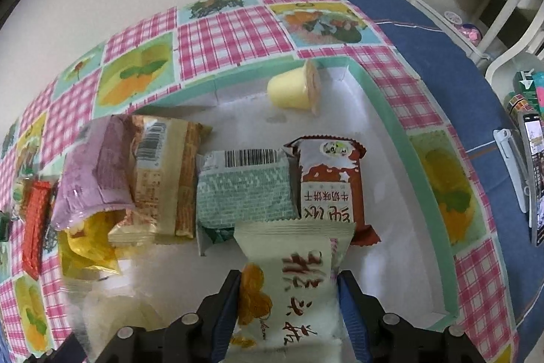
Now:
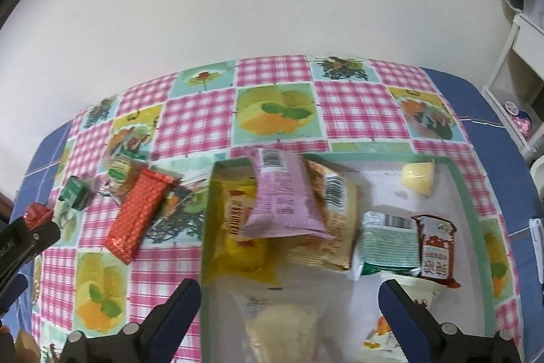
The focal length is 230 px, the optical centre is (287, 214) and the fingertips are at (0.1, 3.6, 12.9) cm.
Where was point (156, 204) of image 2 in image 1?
[43, 213]
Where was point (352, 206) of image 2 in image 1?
[176, 154]
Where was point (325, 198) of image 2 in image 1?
[137, 155]
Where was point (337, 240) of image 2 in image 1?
[151, 206]
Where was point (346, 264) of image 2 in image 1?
[188, 232]
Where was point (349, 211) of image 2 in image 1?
[169, 161]
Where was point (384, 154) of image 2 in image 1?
[241, 74]
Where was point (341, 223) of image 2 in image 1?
[154, 181]
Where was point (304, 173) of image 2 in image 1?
[110, 135]
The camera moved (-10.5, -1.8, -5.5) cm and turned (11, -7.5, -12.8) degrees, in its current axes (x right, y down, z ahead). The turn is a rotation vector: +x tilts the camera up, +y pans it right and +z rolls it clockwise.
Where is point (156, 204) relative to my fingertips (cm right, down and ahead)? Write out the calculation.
In image 1: (43, 213)
Lens distortion: too large to triangulate
Estimated depth ≈ 24.7 cm
Right of the camera ≈ -16.0 cm
Down from the camera ≈ -1.3 cm
From the fingertips = (right, down, depth) − fingertips = (-16.0, -1.3, 24.7) − (0.1, 3.6, 12.9) = (-16.1, -4.9, 11.8) cm
Would the fingertips close on that exact spot? no
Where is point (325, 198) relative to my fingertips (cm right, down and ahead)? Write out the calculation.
In image 1: (137, 155)
Lens distortion: too large to triangulate
Estimated depth ≈ 19.4 cm
Right of the camera = (x − centre x) × depth ÷ focal length = (325 − 287) × 19.4 ÷ 230 = 3.2 cm
Down from the camera = (y − centre y) × depth ÷ focal length = (198 − 214) × 19.4 ÷ 230 = -1.3 cm
From the fingertips = (right, down, depth) − fingertips = (3.2, -1.3, 19.4) − (0.1, 3.6, 12.9) = (3.1, -4.9, 6.5) cm
Would the fingertips close on that exact spot? no
